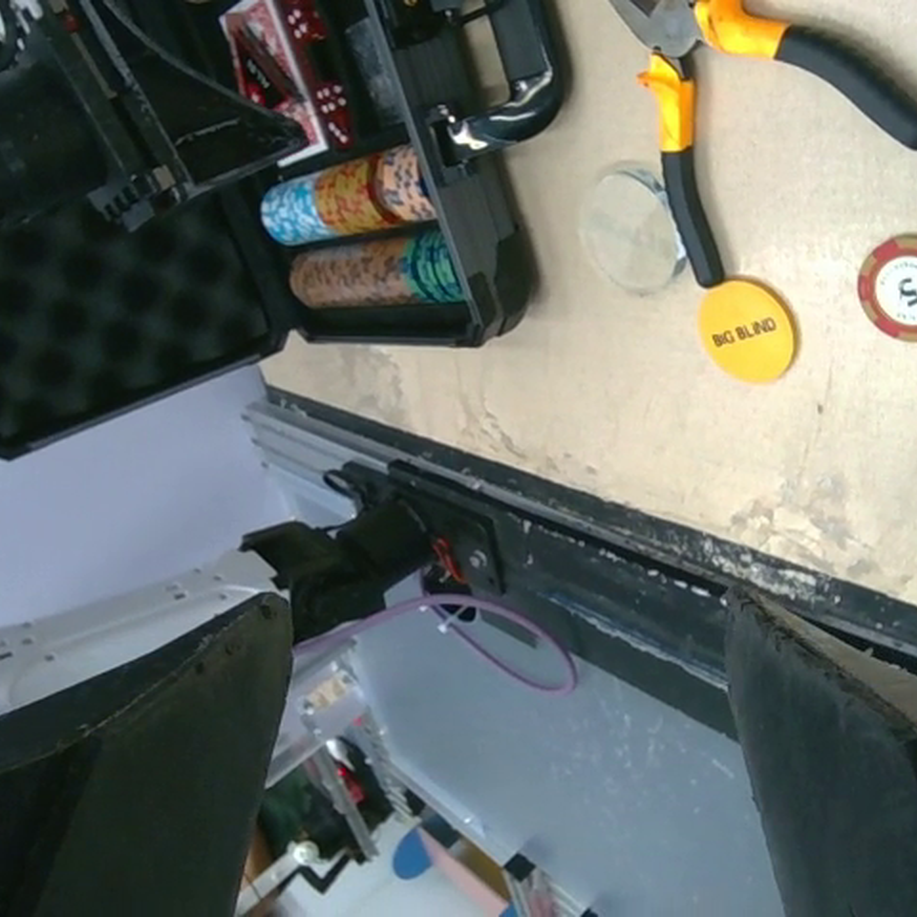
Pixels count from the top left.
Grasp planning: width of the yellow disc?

0.047 m.

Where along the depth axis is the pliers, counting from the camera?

0.265 m.

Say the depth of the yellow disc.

0.359 m.

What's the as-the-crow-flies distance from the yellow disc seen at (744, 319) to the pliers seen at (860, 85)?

0.111 m.

